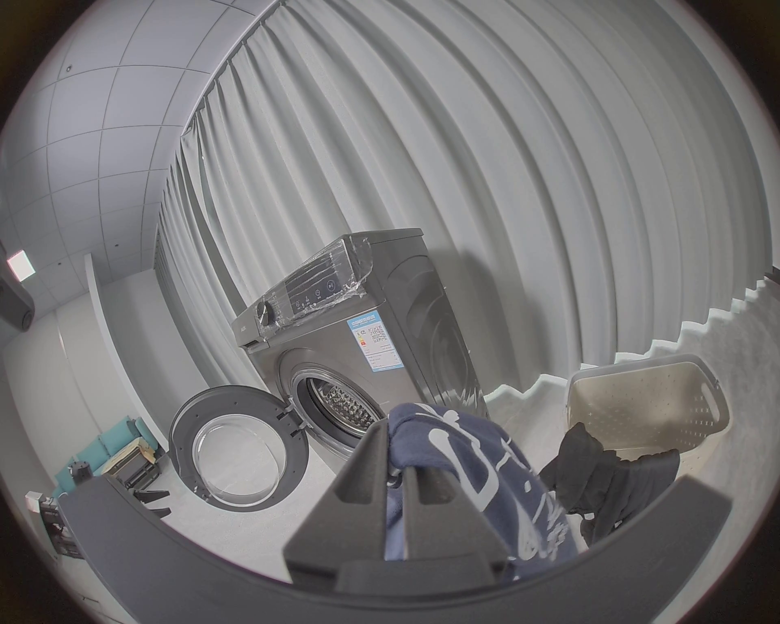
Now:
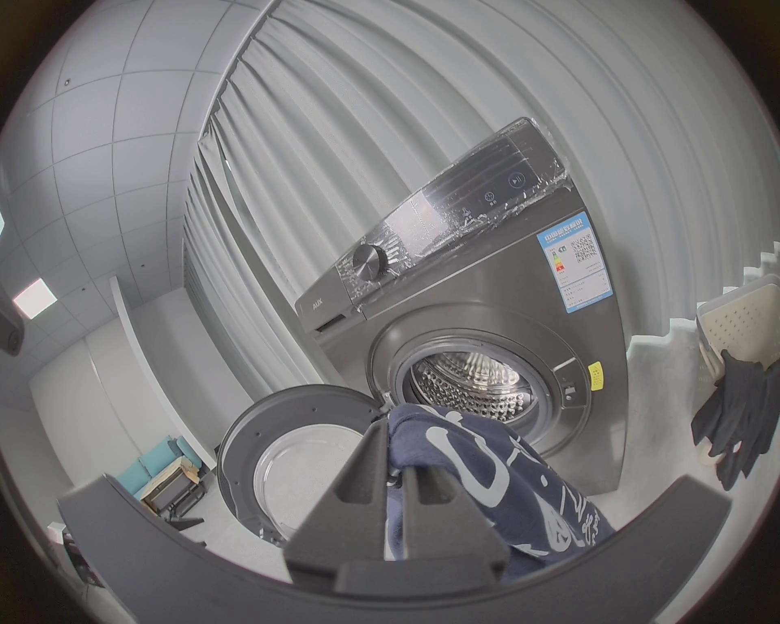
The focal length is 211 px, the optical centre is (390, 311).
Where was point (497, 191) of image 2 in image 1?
[321, 290]
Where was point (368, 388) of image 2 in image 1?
[278, 393]
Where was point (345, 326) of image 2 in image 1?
[259, 348]
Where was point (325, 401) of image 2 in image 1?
[244, 399]
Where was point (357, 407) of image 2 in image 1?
[267, 405]
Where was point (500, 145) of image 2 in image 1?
[325, 258]
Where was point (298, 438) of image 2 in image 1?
[224, 422]
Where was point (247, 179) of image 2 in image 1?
[218, 185]
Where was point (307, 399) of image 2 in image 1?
[231, 395]
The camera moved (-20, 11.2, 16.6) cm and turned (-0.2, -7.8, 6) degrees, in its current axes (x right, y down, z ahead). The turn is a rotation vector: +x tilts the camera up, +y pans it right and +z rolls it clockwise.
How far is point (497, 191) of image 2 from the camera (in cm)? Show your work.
Same point in image 1: (321, 290)
Lens distortion: too large to triangulate
Depth by eye: about 21.1 cm
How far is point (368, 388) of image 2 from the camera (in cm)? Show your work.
Same point in image 1: (278, 393)
Lens distortion: too large to triangulate
Depth by eye: about 52.1 cm
